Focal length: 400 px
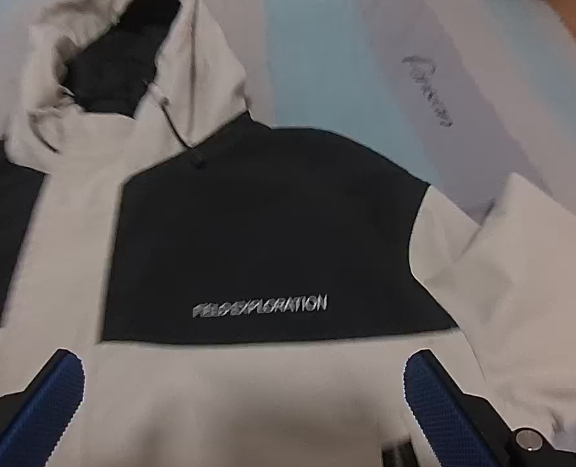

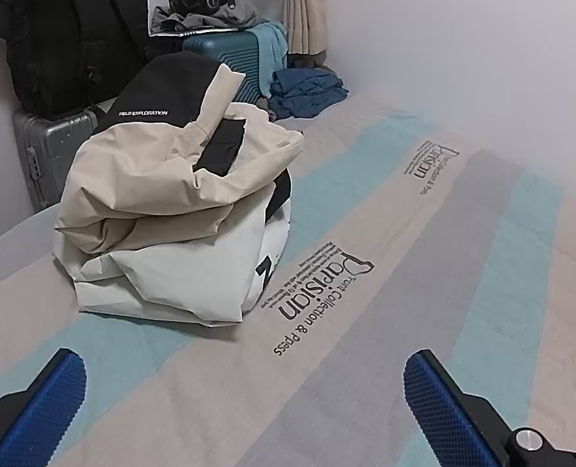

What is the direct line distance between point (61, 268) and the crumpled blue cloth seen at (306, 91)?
1045 millimeters.
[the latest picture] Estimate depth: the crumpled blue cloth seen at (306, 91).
1324 millimeters.
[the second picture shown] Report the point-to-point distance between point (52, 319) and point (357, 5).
1389 millimeters.
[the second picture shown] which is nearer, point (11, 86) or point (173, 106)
Point (173, 106).
